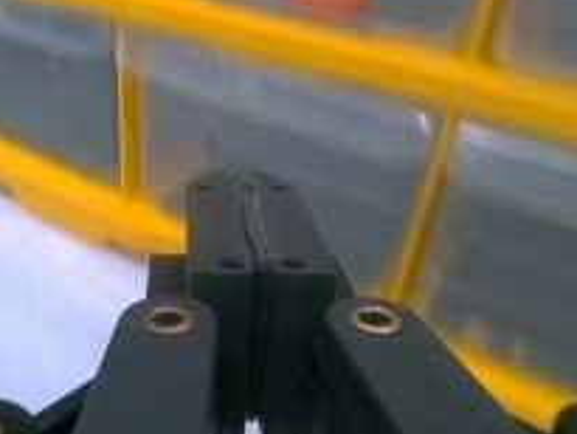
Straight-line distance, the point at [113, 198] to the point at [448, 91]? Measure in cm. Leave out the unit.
15.2

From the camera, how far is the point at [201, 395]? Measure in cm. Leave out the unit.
6.1

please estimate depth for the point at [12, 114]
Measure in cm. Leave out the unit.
27.6

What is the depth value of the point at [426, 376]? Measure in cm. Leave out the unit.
6.8

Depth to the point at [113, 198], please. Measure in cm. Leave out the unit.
26.4

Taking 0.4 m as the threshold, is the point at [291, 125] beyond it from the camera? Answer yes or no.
No

